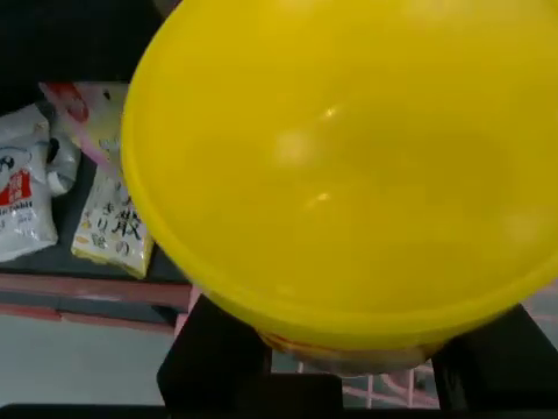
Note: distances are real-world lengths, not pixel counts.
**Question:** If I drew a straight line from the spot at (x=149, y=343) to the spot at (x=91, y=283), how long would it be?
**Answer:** 528mm.

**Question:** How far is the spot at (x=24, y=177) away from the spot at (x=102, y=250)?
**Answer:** 183mm.

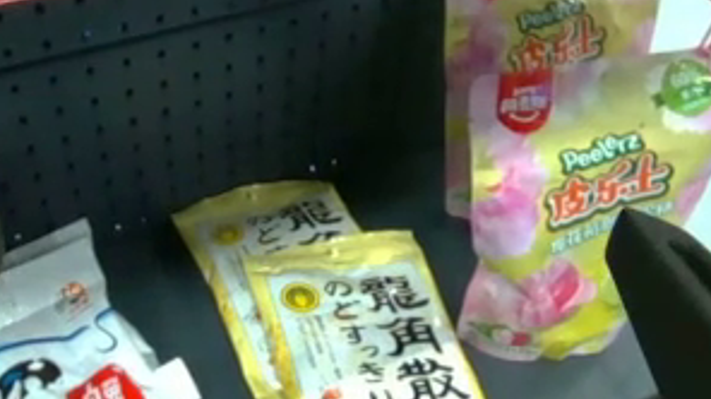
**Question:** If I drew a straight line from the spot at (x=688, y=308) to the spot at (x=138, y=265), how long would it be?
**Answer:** 518mm.

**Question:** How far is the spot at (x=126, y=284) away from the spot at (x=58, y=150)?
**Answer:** 111mm.

